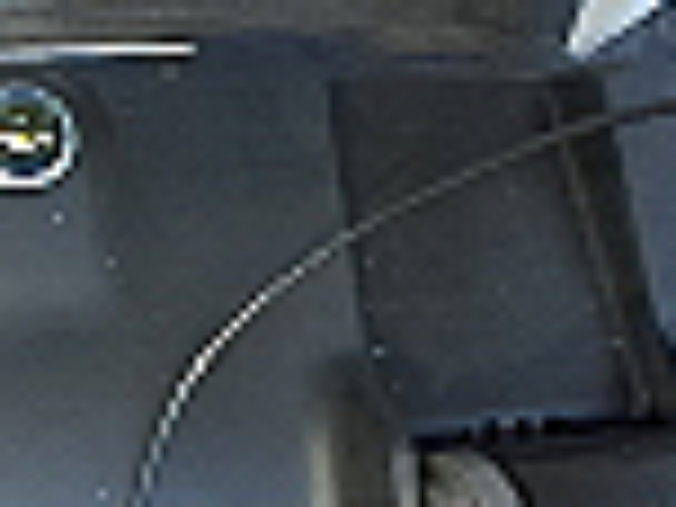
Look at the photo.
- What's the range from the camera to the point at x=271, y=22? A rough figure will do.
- 78cm
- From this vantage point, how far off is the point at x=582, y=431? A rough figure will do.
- 48cm
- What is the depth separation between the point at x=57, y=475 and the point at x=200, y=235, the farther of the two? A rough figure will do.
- 6cm
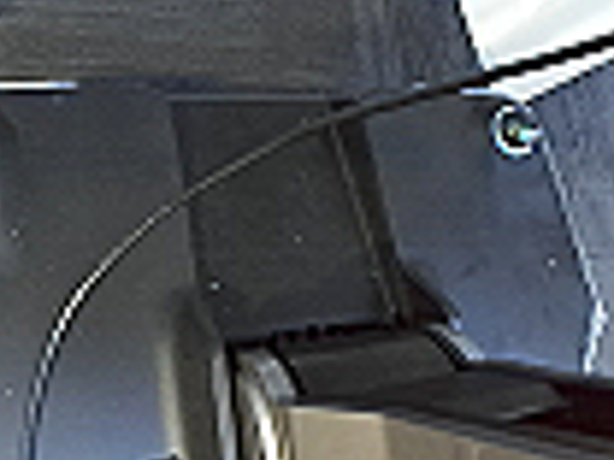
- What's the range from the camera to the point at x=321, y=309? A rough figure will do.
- 49cm
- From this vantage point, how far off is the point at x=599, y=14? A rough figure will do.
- 71cm
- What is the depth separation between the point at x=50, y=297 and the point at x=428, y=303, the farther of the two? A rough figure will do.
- 13cm
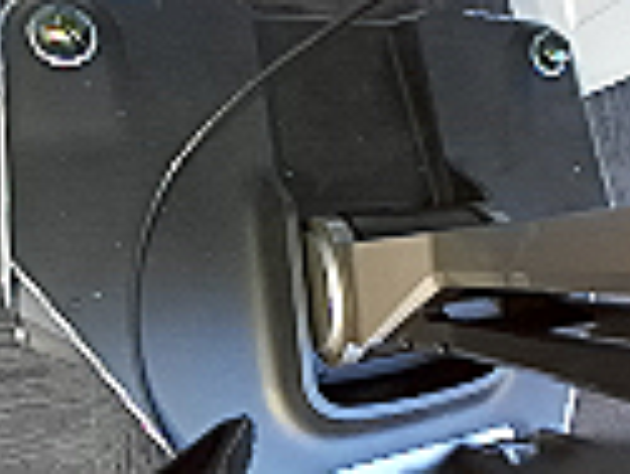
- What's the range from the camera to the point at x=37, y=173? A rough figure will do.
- 37cm
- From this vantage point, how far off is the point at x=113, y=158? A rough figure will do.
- 39cm
